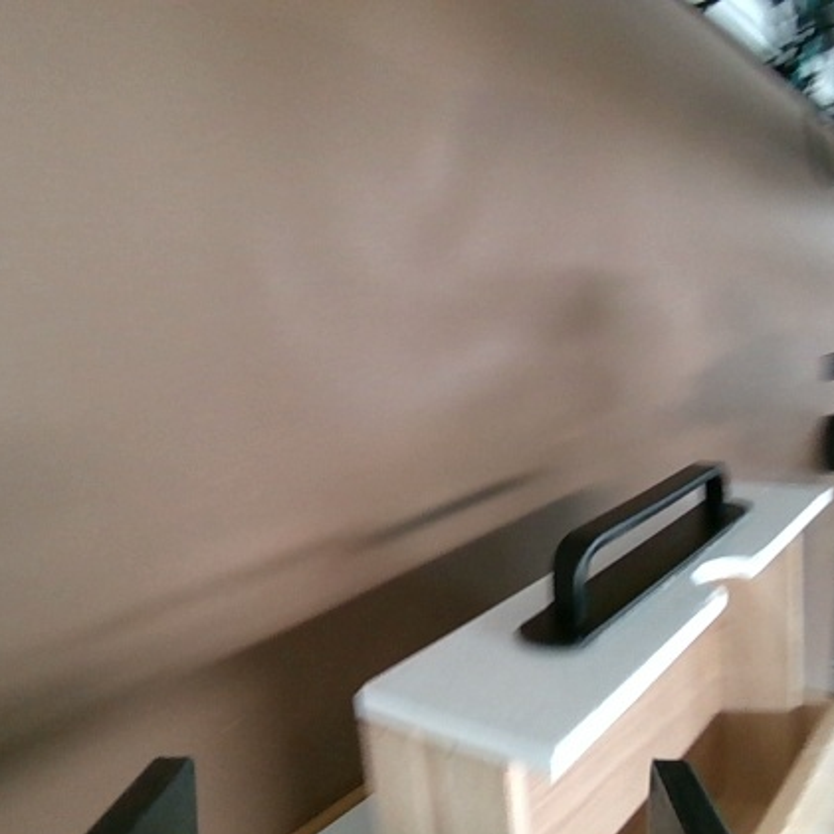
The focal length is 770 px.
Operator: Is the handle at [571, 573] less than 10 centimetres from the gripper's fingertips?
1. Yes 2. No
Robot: 2. No
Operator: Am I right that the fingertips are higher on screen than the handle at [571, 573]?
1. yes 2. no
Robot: 2. no
